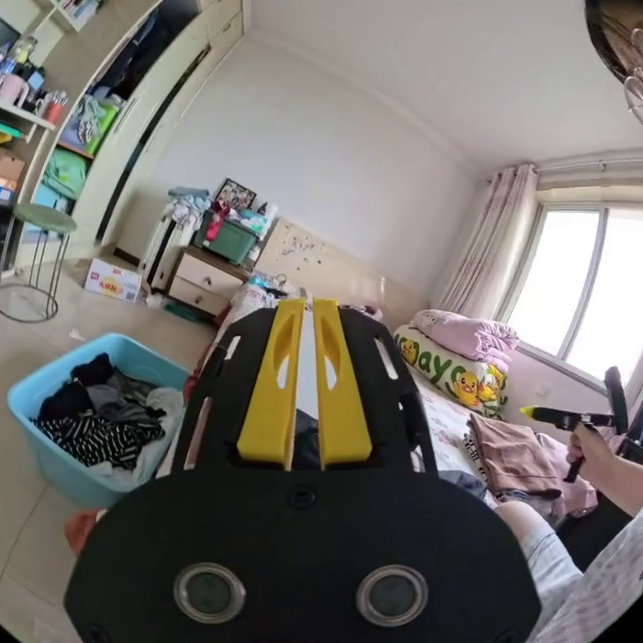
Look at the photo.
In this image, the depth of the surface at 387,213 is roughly 268.9 centimeters.
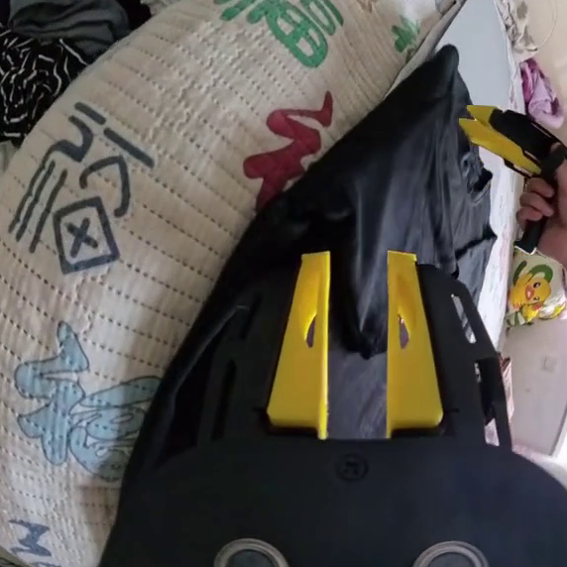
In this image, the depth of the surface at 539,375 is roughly 124.5 centimeters.
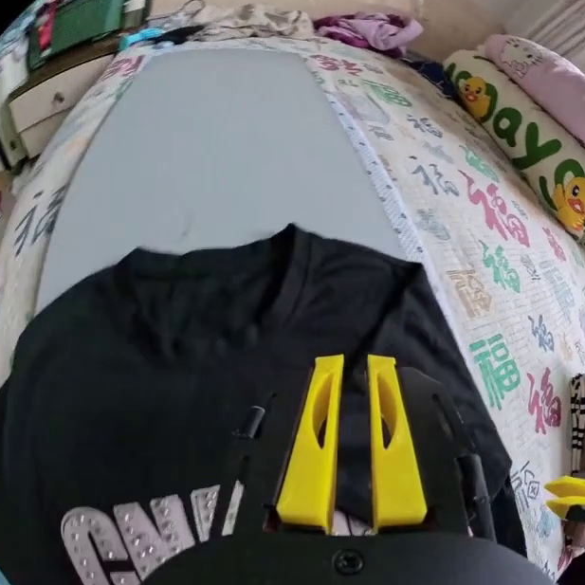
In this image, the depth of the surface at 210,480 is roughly 18.4 centimeters.
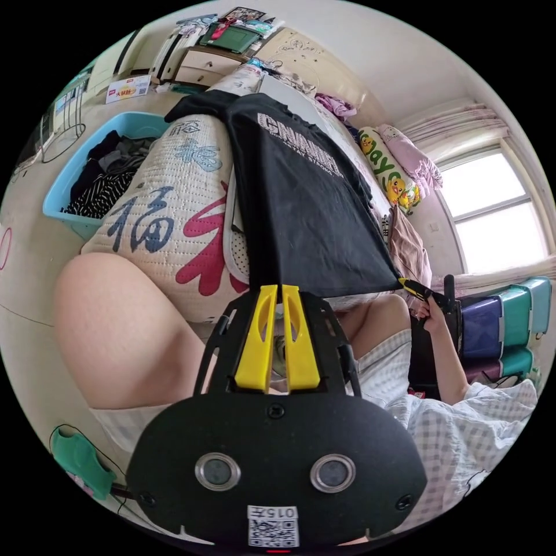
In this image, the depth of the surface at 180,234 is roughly 17.2 centimeters.
